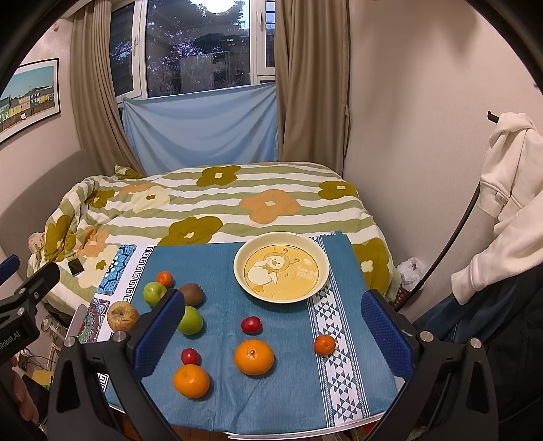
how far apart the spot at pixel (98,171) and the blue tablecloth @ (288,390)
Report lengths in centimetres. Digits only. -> 201.5
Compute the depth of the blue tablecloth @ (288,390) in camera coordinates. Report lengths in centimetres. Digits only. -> 25.6
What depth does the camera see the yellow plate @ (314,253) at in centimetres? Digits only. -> 47.1
